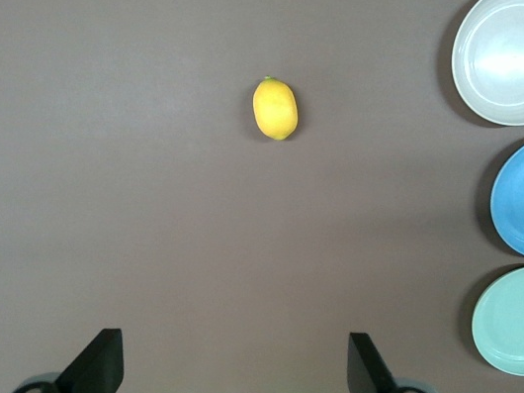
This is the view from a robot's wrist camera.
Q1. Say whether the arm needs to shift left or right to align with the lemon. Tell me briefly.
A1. Right, that's it.

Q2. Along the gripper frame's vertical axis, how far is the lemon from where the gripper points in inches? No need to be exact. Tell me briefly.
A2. That's 6 inches up, gripper frame.

